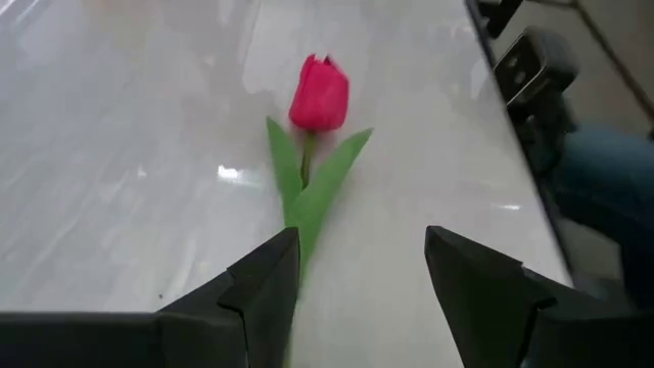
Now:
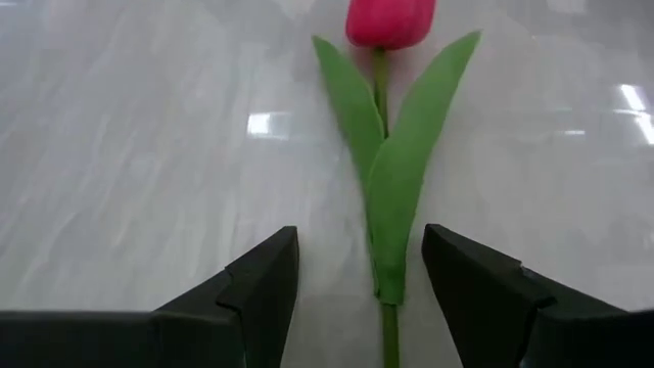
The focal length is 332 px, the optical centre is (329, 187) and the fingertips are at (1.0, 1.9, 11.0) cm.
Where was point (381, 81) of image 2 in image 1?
[308, 153]
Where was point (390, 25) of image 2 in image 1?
[318, 116]
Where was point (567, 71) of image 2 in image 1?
[433, 158]
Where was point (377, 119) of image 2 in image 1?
[299, 179]
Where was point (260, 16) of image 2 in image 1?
[231, 98]
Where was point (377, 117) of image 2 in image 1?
[297, 180]
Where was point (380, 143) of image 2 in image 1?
[298, 194]
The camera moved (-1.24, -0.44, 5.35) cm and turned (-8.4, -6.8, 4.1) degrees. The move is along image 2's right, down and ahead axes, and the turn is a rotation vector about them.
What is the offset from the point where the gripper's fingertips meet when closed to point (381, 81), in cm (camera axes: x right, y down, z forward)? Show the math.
Same point in image 1: (308, 153)
Lens distortion: small
Corrected for the turn = (308, 153) rotated by (8.4, 6.8, -4.1) degrees = (343, 103)
Parallax in x = 343 - 381 = -38 px
Pixels from centre = 343 - 329 = 14 px
Depth = (focal length * move right - pixels from centre * move ahead) / parallax = (332 * (-1.24) - 14 * 5.35) / (-38) = (-411.68 - 74.9) / (-38) = -486.58 / (-38) = 12.8 cm
Right of the camera = (x - centre x) * depth / focal length = (381 - 329) * 12.8 / 332 = 2.0 cm
Down from the camera = (y - centre y) * depth / focal length = (81 - 187) * 12.8 / 332 = -4.1 cm
Offset = (right, down, depth) - fingertips = (2.0, -4.1, 12.8) - (1.0, 1.9, 11.0) = (1.0, -6.0, 1.8) cm
If I closed now, would that point be between the fingertips? no
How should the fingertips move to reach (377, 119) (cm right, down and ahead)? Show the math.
Same point in image 1: (299, 179)
Lens distortion: small
Corrected for the turn = (299, 179) rotated by (8.4, 6.8, -4.1) degrees = (336, 131)
Parallax in x = 336 - 377 = -41 px
Pixels from centre = 336 - 329 = 7 px
Depth = (focal length * move right - pixels from centre * move ahead) / parallax = (332 * (-1.24) - 7 * 5.35) / (-41) = (-411.68 - 37.45) / (-41) = -449.13 / (-41) = 11.0 cm
Right of the camera = (x - centre x) * depth / focal length = (377 - 329) * 11.0 / 332 = 1.6 cm
Down from the camera = (y - centre y) * depth / focal length = (119 - 187) * 11.0 / 332 = -2.3 cm
Offset = (right, down, depth) - fingertips = (1.6, -2.3, 11.0) - (1.0, 1.9, 11.0) = (0.6, -4.2, 0.0) cm
If I closed now, would that point be between the fingertips? no
